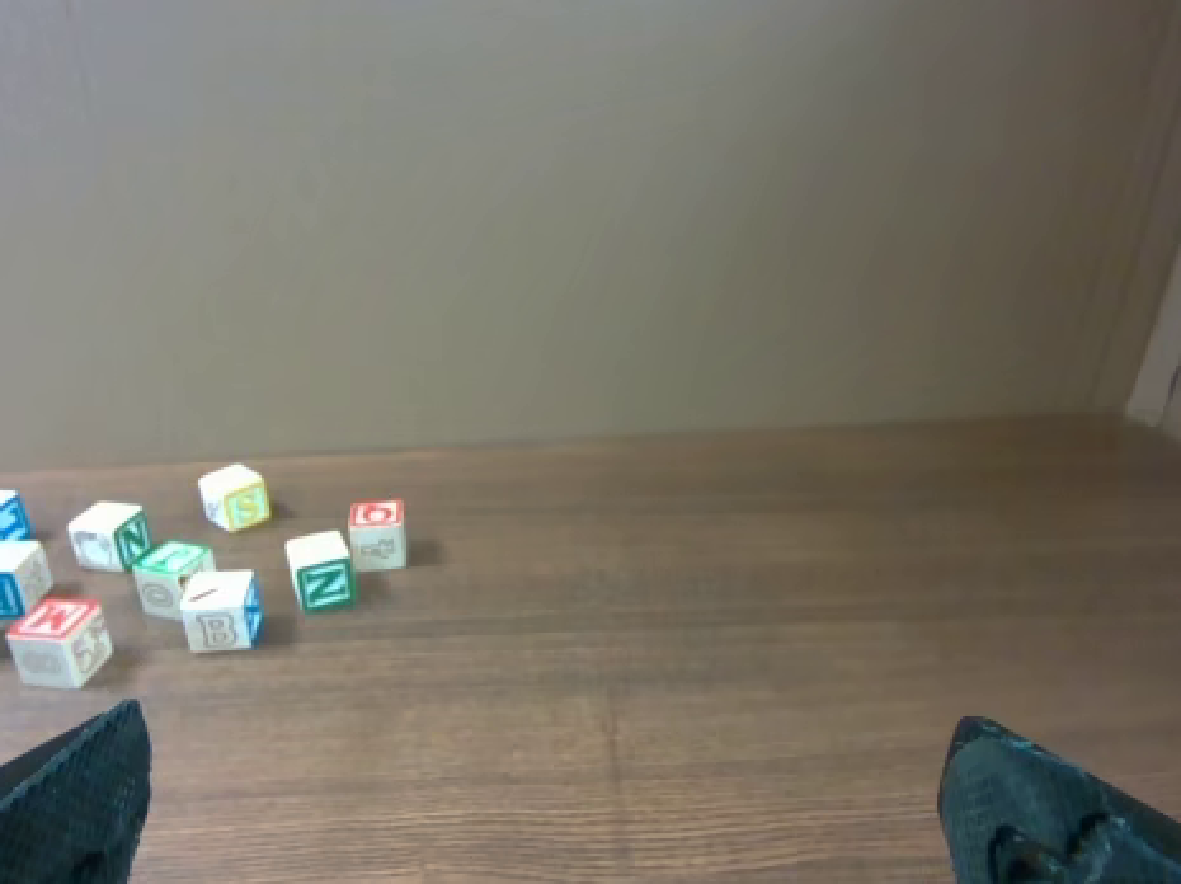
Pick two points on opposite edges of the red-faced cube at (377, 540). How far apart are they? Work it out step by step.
True span ≈ 4.0 cm
Opposite edges: (377, 501), (377, 570)
Apparent span = 570 - 501 = 69 px
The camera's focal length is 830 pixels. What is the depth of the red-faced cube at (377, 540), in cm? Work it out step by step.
Distance from the camera = focal length · true span / apparent span = 830 · 4.0 / 69 = 48.1 cm
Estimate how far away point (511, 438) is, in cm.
63.8
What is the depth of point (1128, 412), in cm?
66.8
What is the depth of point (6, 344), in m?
0.572
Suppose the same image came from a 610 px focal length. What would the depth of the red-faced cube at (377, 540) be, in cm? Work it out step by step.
Distance from the camera = focal length · true span / apparent span = 610 · 4.0 / 69 = 35.4 cm
